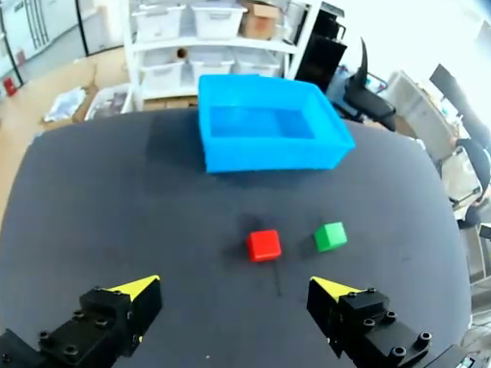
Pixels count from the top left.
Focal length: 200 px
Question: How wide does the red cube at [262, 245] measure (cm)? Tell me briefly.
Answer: About 4 cm across.

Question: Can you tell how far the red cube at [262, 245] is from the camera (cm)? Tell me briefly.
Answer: About 22 cm.

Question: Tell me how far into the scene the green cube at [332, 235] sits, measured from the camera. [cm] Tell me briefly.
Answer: Roughly 24 cm.

